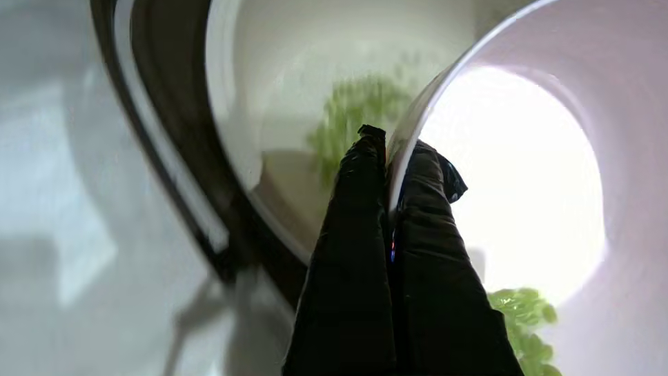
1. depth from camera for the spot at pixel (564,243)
Somewhere near 18.4 centimeters.
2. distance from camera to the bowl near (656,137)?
Somewhere near 17.1 centimeters.
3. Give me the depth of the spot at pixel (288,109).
Somewhere near 29.1 centimeters.
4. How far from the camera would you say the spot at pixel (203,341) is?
The depth is 30.0 centimeters.
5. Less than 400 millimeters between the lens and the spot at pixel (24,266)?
yep
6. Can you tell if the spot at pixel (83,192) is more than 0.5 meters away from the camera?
nope
